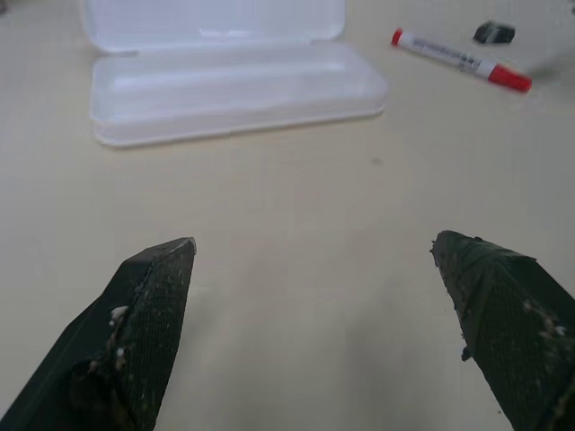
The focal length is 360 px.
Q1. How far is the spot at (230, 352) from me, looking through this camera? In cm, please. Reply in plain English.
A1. Along the camera's viewing axis, the spot at (230, 352) is 11.3 centimetres out.

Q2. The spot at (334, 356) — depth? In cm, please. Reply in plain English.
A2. Measured from the camera, the spot at (334, 356) is 11.7 centimetres away.

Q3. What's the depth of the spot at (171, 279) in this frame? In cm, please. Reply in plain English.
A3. The z-distance from the camera to the spot at (171, 279) is 8.2 centimetres.

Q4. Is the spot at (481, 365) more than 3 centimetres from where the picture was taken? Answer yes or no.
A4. yes

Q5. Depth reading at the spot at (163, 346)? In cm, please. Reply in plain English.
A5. The distance from the camera to the spot at (163, 346) is 7.4 centimetres.

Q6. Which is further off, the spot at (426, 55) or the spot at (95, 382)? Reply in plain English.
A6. Between the spot at (426, 55) and the spot at (95, 382), the one lying at greater depth is the spot at (426, 55).

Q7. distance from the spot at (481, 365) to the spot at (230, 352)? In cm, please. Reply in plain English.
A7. In the real scene, the spot at (481, 365) and the spot at (230, 352) are separated by 7.2 centimetres, point to point.

